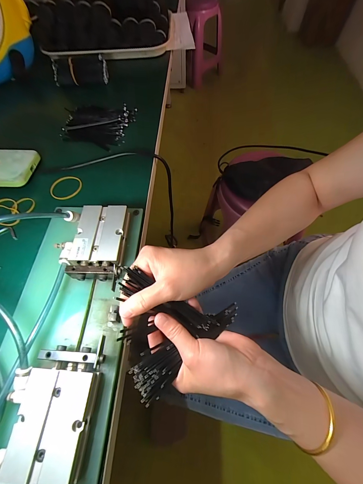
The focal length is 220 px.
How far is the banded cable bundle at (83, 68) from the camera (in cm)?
47.2
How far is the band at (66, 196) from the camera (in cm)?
33.3
